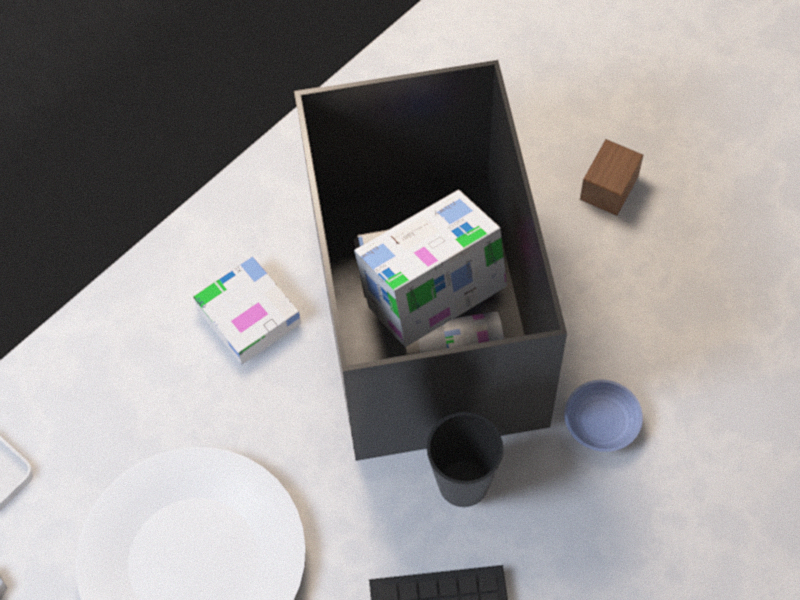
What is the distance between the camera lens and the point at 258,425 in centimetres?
149.0

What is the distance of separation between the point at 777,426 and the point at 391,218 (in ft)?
1.51

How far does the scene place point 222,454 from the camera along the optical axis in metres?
1.45

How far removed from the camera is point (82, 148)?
5.696ft

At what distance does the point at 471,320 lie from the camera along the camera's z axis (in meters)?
1.49

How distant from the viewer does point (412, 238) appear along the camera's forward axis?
53.18 inches

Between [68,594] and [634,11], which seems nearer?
[68,594]

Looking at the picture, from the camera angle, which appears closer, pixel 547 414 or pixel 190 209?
pixel 547 414

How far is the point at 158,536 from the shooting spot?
4.706 feet

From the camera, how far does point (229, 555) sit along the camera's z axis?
4.672 ft

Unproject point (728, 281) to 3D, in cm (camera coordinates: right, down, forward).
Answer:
(34.8, -2.0, 155.1)

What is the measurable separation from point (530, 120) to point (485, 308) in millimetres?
245

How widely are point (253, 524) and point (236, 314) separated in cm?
22.1

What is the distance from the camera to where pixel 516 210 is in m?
1.43

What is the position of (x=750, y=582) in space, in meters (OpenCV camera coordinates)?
(0.336, 0.271, 1.404)

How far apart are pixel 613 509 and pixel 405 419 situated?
0.751ft

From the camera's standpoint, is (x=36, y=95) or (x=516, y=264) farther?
(x=36, y=95)
